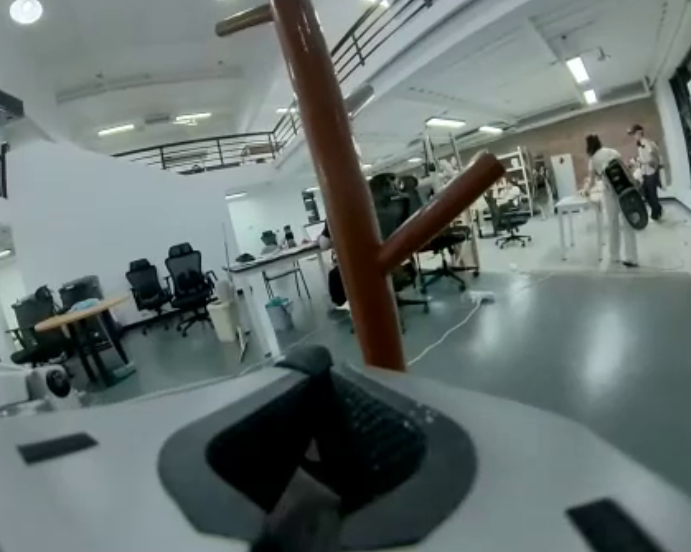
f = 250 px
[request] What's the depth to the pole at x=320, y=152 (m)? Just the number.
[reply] 0.14
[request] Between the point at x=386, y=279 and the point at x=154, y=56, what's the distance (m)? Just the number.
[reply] 6.52
